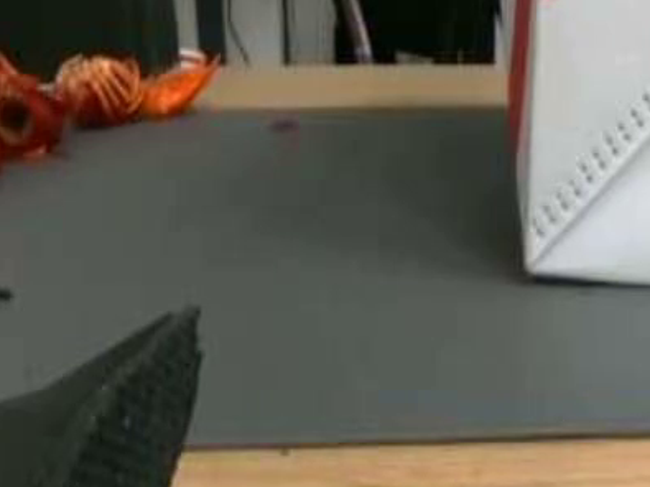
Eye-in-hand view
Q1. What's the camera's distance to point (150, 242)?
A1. 31.5 centimeters.

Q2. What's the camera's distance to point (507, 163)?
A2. 39.2 centimeters.

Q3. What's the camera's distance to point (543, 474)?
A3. 15.7 centimeters.

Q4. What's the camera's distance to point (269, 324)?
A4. 23.7 centimeters.

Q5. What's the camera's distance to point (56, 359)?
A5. 22.9 centimeters.

